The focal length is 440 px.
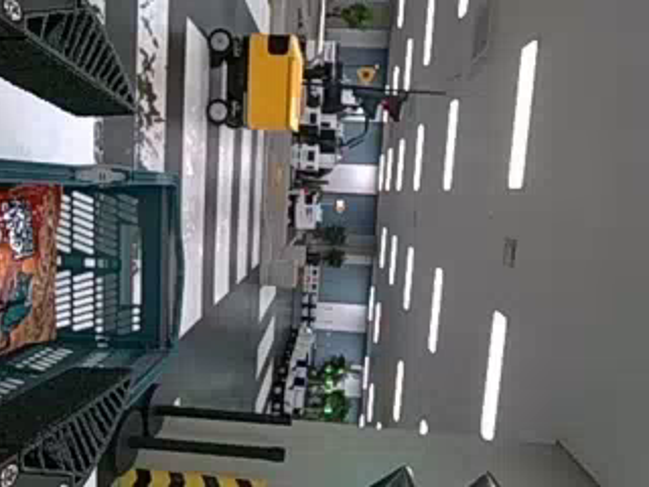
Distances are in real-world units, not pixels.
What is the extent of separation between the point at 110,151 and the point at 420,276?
6.429 meters

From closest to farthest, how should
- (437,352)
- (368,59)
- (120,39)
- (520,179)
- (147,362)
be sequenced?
(147,362)
(120,39)
(520,179)
(437,352)
(368,59)

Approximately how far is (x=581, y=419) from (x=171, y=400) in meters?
2.712

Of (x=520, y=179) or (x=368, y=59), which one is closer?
(x=520, y=179)

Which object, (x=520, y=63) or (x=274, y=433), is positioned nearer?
(x=274, y=433)

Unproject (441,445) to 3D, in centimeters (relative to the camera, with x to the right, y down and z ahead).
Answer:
(76.1, 132.8, 292.8)

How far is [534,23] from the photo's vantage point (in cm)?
392.2

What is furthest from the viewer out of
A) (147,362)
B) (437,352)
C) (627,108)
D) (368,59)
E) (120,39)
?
(368,59)

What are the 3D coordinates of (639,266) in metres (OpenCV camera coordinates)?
(1.673, 0.124, 2.418)

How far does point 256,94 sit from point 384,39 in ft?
36.270

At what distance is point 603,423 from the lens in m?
2.608

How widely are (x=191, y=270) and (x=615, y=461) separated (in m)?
2.917

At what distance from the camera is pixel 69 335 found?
0.472m

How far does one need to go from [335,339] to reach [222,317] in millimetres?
9682

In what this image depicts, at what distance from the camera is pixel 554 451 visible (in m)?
2.932

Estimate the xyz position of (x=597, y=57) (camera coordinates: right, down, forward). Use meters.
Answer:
(1.771, -1.212, 2.936)

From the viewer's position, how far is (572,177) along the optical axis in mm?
3130

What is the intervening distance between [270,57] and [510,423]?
360.6cm

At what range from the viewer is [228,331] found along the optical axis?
4.754m

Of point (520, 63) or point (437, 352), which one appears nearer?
point (520, 63)

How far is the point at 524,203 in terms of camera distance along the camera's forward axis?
3.866 meters

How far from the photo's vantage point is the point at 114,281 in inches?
18.59

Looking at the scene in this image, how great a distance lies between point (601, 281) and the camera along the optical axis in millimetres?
2730
